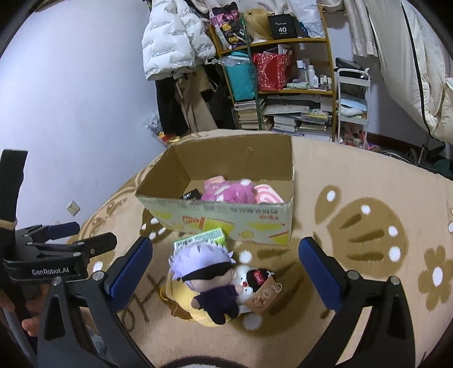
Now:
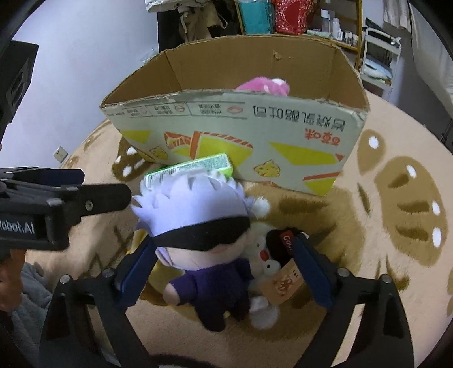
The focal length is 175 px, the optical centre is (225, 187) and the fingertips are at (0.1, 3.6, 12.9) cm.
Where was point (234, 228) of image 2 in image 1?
[222, 268]
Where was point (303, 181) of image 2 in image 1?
[269, 238]
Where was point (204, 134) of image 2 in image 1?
[207, 218]
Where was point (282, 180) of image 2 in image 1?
[257, 239]
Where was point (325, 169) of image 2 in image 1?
[277, 231]
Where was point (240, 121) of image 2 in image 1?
[225, 213]
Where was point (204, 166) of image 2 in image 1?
[208, 236]
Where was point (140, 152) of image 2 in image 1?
[163, 224]
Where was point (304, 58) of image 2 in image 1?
[269, 148]
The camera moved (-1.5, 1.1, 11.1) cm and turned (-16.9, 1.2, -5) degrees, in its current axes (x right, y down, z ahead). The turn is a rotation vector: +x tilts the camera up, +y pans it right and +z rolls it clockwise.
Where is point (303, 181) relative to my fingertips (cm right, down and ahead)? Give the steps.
Same point in image 1: (269, 238)
Lens distortion: too large to triangulate
Depth ≈ 14.6 cm
Right of the camera ≈ 6.9 cm
Down from the camera ≈ -0.6 cm
From the fingertips = (right, down, depth) - fingertips = (6.9, -0.6, 14.6) - (0.1, 3.6, 12.9) = (6.8, -4.2, 1.7) cm
Between the fingers? no
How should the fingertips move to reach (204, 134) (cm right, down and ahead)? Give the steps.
Same point in image 1: (207, 218)
Lens distortion: too large to triangulate
Depth ≈ 13.6 cm
Right of the camera ≈ -1.7 cm
Down from the camera ≈ -4.3 cm
From the fingertips = (right, down, depth) - fingertips = (-1.7, -4.3, 13.6) - (0.1, 3.6, 12.9) = (-1.8, -7.9, 0.7) cm
Between the fingers? no
